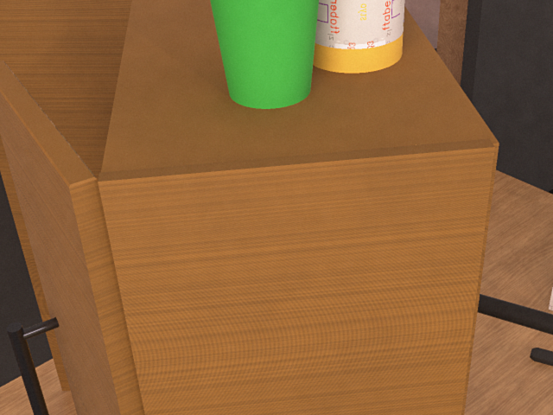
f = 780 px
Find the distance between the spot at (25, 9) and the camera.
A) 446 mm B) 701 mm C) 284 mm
B
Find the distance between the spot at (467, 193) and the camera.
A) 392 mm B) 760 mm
A
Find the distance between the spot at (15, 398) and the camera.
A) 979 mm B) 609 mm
A
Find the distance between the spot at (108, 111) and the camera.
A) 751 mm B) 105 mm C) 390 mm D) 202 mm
A
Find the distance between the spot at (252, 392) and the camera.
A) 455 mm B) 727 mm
A
